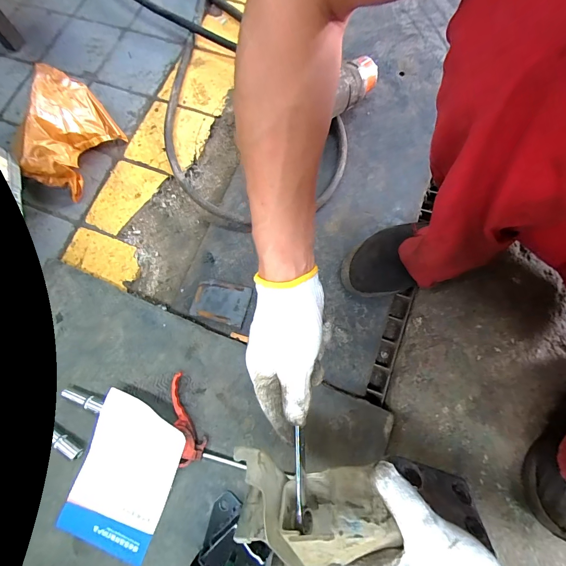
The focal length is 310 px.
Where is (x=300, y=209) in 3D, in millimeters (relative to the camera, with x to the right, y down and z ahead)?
(16, -65, 270)

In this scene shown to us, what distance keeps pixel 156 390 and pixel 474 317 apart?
1.734 feet

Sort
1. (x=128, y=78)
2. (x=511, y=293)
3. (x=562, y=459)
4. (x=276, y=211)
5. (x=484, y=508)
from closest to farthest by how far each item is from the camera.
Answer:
(x=276, y=211), (x=562, y=459), (x=484, y=508), (x=511, y=293), (x=128, y=78)

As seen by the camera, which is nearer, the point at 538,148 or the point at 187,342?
the point at 538,148

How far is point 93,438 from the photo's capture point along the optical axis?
1.537 ft

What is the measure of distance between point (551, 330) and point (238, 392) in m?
0.508

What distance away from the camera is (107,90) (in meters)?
0.654

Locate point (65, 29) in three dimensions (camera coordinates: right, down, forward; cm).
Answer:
(-50.3, -58.6, 71.3)

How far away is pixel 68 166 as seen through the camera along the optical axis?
529 mm

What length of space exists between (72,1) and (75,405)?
909 mm

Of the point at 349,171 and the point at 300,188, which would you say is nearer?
the point at 300,188

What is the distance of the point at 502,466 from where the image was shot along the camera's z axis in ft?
1.468

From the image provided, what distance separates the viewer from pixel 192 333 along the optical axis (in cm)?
51.5

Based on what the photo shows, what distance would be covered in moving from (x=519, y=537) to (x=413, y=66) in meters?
0.835

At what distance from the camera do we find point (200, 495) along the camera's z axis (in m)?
0.448

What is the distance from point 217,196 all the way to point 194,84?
0.252 metres

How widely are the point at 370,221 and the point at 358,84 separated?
0.837ft

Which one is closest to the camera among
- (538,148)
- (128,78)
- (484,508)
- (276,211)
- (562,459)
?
(538,148)

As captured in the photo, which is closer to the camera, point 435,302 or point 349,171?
point 435,302

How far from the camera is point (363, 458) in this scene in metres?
0.451

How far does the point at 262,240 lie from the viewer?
26.2cm

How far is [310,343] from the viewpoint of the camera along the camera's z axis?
283 millimetres

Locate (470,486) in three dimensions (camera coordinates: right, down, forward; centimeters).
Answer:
(27.2, 29.5, 44.6)
